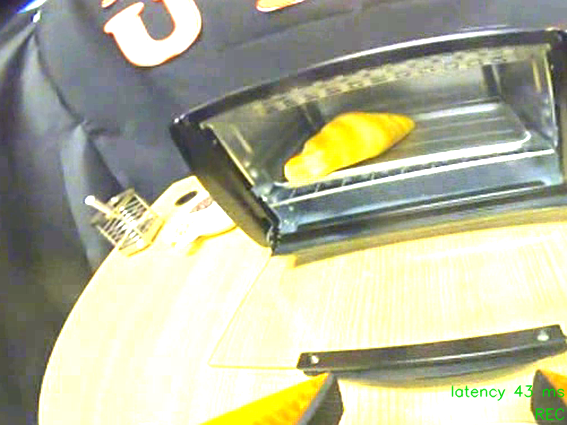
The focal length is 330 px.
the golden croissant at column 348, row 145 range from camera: 37 cm.
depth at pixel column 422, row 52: 22 cm.
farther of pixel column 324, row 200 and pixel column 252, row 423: Pixel column 324, row 200.
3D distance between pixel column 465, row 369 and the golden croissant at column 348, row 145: 28 cm.
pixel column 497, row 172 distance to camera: 28 cm.
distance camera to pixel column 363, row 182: 35 cm.
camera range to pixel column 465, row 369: 17 cm.
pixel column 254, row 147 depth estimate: 38 cm.
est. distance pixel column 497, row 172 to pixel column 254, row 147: 28 cm.
